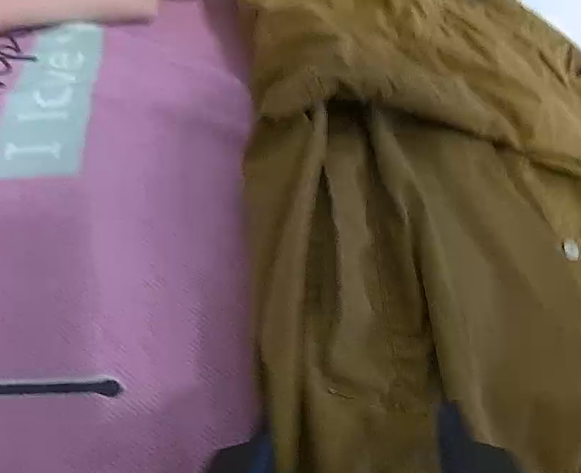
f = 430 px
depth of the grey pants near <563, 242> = not visible
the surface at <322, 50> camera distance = 208 mm
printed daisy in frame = no
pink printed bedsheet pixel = <46, 287>
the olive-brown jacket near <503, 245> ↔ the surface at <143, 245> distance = 156 mm
